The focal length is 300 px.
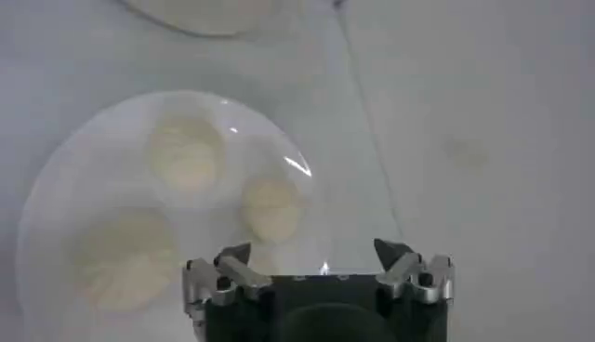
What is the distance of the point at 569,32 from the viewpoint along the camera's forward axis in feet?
1.178

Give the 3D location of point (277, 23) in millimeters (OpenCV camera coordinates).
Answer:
(-37, -251, 499)

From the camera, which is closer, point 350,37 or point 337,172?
point 337,172

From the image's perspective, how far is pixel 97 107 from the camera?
0.978 ft

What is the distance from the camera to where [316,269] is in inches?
15.52

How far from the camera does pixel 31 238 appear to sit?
0.751 feet

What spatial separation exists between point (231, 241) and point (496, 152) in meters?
0.382

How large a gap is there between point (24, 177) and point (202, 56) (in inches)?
9.26

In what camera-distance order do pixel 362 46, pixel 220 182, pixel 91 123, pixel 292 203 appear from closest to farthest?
pixel 91 123 < pixel 220 182 < pixel 292 203 < pixel 362 46

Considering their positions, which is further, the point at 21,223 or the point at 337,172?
the point at 337,172

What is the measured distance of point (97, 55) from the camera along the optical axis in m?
0.312

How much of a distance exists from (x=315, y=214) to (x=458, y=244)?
9.68 inches

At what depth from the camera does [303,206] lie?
1.337ft

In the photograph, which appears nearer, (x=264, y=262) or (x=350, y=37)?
(x=264, y=262)

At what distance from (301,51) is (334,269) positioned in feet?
1.175

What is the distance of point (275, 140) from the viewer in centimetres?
39.7

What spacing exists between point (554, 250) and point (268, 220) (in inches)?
14.71

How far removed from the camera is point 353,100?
569mm

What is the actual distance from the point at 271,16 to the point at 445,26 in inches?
10.84

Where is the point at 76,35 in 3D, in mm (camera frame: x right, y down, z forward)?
(-227, -142, 305)

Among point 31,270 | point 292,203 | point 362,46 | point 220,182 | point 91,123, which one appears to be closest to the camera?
point 31,270

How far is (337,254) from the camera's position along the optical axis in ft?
1.441

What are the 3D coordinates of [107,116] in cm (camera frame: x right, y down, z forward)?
(-18.0, -5.5, 28.0)
